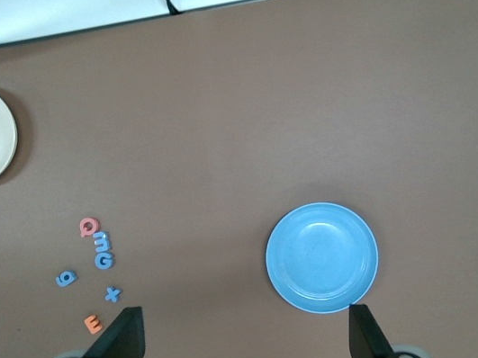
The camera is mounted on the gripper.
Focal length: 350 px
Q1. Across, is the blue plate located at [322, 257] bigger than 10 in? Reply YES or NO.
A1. NO

